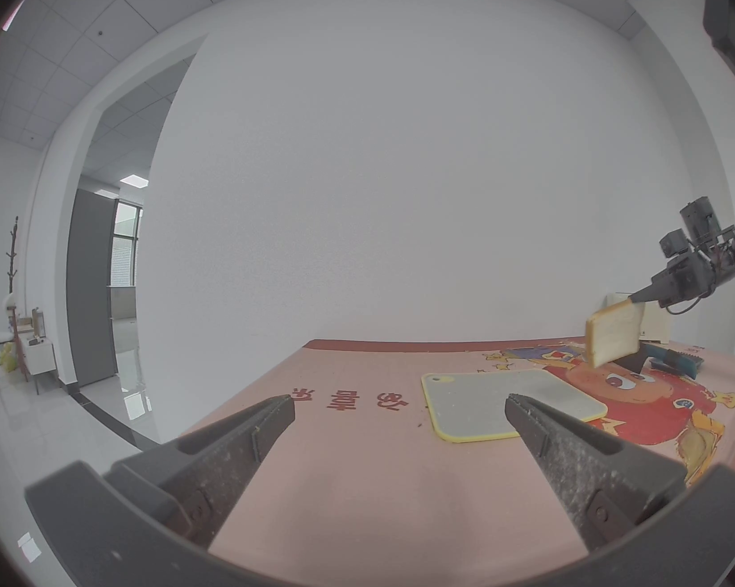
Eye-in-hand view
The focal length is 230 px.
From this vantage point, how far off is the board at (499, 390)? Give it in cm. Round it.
Maybe 32cm.
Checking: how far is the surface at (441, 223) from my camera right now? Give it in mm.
Close to 655mm.
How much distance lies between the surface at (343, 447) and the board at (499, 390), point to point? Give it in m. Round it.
Around 0.26m, point to point.
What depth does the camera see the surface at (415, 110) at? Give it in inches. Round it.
It's roughly 25in from the lens.
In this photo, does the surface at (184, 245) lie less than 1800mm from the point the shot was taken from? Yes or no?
yes
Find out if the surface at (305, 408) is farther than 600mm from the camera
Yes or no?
no
